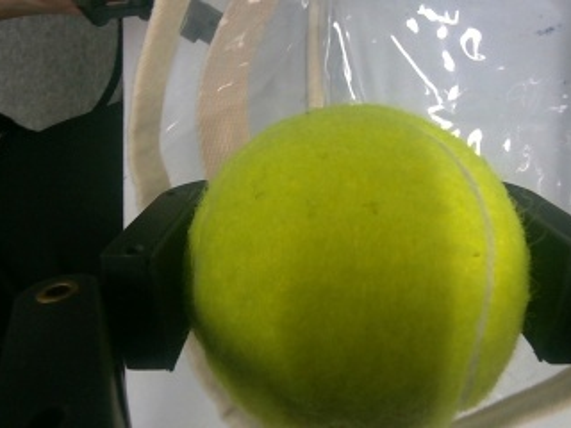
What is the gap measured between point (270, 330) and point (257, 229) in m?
0.017

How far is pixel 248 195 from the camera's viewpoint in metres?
0.073

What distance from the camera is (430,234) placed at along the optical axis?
0.062m

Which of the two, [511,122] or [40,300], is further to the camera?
[511,122]

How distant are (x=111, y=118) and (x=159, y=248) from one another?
1.252 ft

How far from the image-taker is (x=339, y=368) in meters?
0.061

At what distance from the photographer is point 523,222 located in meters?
0.083

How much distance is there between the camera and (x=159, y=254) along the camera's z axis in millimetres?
76

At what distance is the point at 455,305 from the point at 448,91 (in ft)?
0.768

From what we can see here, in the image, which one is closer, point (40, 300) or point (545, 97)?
point (40, 300)

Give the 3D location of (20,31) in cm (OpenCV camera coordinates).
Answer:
(-72.1, -50.0, 111.1)

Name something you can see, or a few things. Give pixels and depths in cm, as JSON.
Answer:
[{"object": "yellow tennis ball", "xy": [357, 268], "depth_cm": 6.2}]

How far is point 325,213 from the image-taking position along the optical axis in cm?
6.5

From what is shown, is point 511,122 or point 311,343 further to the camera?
point 511,122

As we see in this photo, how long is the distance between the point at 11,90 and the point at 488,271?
1348 millimetres

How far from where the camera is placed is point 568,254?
2.77 inches

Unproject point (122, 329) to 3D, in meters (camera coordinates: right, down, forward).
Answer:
(-0.032, 0.022, 0.078)

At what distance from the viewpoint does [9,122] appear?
21.52 inches
